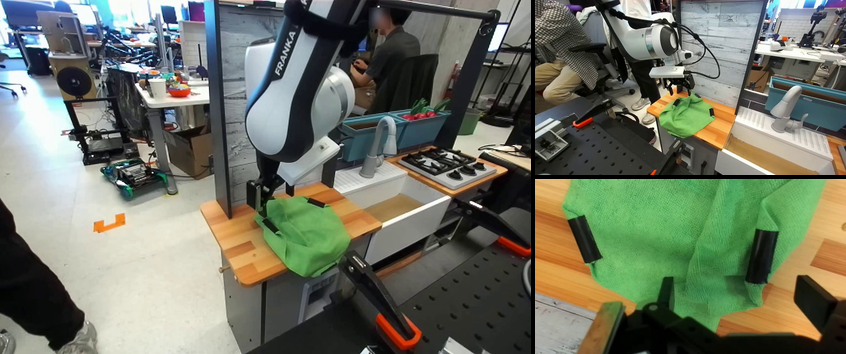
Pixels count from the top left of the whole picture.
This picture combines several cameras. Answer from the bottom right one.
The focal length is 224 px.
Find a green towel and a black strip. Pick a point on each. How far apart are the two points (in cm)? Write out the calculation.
Green towel: at (649, 216), depth ≈ 21.8 cm
Black strip: at (762, 256), depth ≈ 19.2 cm
Difference in the image plane ≈ 11.0 cm
Depth difference = 21.8 - 19.2 = 2.6 cm
Total distance = √(difference in the image plane² + depth difference²) = √(11.0² + 2.6²) = 11.3 cm
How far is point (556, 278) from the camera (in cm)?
27.0
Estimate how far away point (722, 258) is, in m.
0.214
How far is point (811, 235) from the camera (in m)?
0.203
